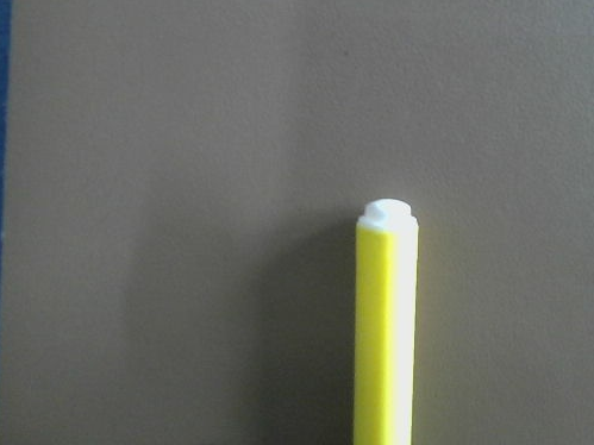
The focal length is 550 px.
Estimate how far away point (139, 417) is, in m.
0.16
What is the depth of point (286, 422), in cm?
15.7
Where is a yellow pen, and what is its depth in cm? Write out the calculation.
Location: (387, 227)
Opposite edges: (356, 321), (413, 322)
Span in the image = sqrt((413 - 356)^2 + (322 - 321)^2) = 57 px
Actual span ≈ 1.5 cm
Depth = focal length * actual span / span in the image = 550 * 1.5 / 57 = 14.5 cm
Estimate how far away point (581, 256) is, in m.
0.15
